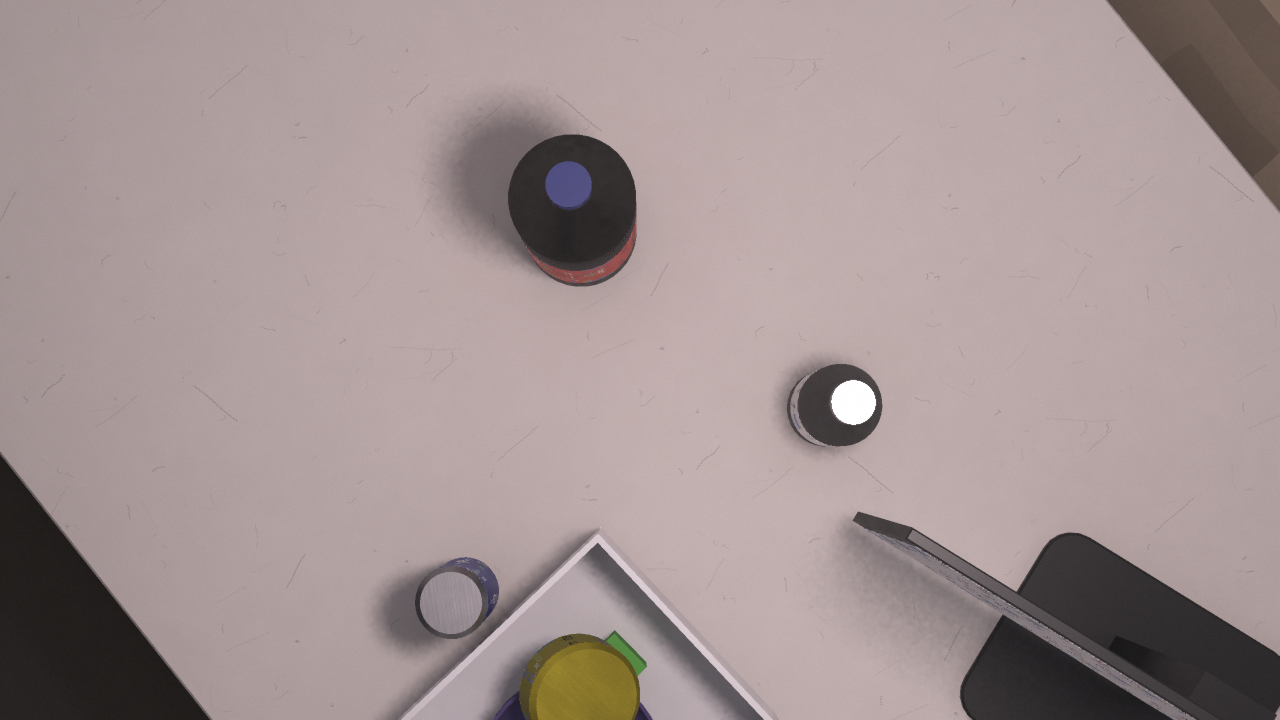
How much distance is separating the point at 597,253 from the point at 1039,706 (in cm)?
52.8

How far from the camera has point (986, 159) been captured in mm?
1734

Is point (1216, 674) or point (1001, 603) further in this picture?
point (1216, 674)

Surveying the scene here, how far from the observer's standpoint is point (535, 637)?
171.6cm

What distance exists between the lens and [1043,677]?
5.603ft

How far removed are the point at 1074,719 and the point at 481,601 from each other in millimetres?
481

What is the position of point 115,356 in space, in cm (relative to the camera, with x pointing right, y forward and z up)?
(-41.4, 172.7, 0.3)

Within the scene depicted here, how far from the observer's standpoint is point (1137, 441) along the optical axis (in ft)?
5.66

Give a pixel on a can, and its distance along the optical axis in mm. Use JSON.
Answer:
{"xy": [456, 597], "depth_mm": 1586}

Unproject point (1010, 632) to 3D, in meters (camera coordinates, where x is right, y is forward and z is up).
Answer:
(0.289, 1.709, -0.213)

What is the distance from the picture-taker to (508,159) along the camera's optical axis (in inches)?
68.25

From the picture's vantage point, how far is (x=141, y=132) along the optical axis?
1.73 metres

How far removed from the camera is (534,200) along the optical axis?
4.799 feet

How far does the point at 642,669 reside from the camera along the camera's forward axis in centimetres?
167.9

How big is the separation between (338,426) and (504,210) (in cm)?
21.5

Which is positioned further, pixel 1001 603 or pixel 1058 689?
pixel 1058 689

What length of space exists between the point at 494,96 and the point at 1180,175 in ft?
1.79
